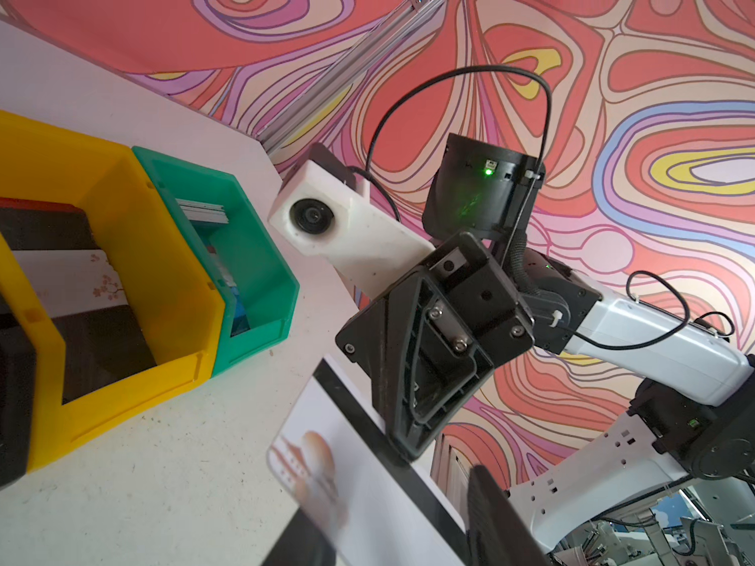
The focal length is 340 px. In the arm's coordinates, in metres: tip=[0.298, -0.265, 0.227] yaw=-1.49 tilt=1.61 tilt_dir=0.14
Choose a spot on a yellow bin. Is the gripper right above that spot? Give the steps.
Yellow bin: at (71, 275)
Spot straight below the gripper: (380, 498)
Gap right in the image ≈ -0.138 m
Gap up in the image ≈ 0.162 m
Image right, in the arm's axes = (cos(yaw), sin(yaw)) = (cos(-1.49), sin(-1.49)) = (0.081, -0.997)
Image up, in the arm's axes = (-sin(yaw), cos(yaw)) = (0.997, 0.081)
Move = gap right × image right + gap up × image up = -0.138 × (0.081, -0.997) + 0.162 × (0.997, 0.081) = (0.150, 0.151) m
Goal = tip + move = (0.298, -0.265) + (0.150, 0.151) = (0.448, -0.114) m
Length of the move = √(0.150² + 0.151²) = 0.213 m
Lined up (within 0.02 m)? 0.213 ≥ 0.02, so no
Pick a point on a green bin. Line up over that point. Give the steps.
Green bin: at (205, 213)
Spot straight below the gripper: (380, 498)
Gap right in the image ≈ -0.137 m
Gap up in the image ≈ 0.287 m
Image right, in the arm's axes = (cos(yaw), sin(yaw)) = (cos(-1.49), sin(-1.49)) = (0.081, -0.997)
Image up, in the arm's axes = (-sin(yaw), cos(yaw)) = (0.997, 0.081)
Move = gap right × image right + gap up × image up = -0.137 × (0.081, -0.997) + 0.287 × (0.997, 0.081) = (0.275, 0.160) m
Goal = tip + move = (0.298, -0.265) + (0.275, 0.160) = (0.573, -0.105) m
Length of the move = √(0.275² + 0.160²) = 0.318 m
Lined up before the move (within 0.02 m)? 0.318 ≥ 0.02, so no
